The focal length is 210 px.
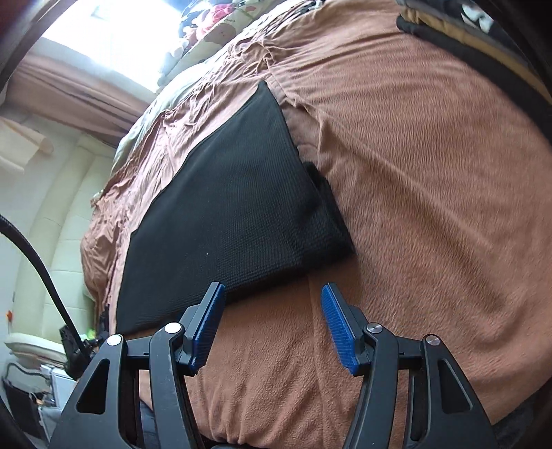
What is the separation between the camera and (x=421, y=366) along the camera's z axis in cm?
6.1

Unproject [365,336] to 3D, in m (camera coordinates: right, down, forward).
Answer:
(0.039, 0.044, 0.078)

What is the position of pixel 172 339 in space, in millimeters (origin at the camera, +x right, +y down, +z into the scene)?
(-42, 44, 75)

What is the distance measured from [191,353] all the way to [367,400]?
0.068 metres

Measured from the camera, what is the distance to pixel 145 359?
6.6 centimetres

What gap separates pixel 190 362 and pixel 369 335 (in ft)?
0.240

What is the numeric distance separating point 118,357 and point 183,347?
30 mm

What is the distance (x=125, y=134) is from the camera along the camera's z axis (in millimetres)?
1290

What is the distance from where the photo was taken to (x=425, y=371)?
54 mm

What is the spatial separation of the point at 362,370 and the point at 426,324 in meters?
0.085

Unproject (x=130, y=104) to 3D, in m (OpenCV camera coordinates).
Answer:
(-1.104, -0.993, 1.157)

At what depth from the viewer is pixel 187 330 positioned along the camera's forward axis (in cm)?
8.3

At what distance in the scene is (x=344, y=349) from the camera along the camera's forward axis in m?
0.081

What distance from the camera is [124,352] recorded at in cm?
6.3

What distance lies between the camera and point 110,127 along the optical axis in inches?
46.40

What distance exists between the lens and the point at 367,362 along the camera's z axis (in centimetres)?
6.7
